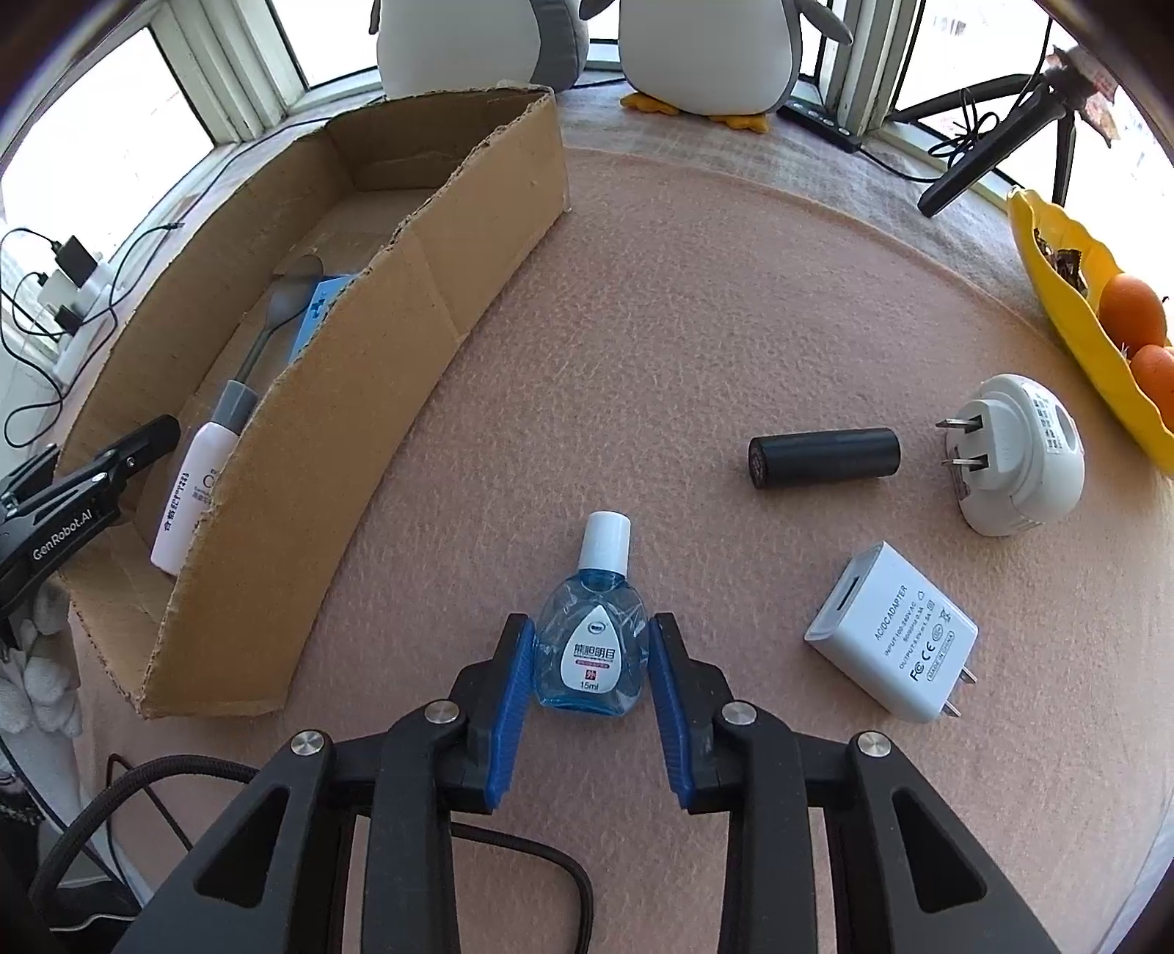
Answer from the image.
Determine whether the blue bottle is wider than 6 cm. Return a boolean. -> False
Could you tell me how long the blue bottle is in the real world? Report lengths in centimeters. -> 5
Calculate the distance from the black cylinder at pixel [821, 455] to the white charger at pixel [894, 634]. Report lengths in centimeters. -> 6
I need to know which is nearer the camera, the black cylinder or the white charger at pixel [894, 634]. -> white charger
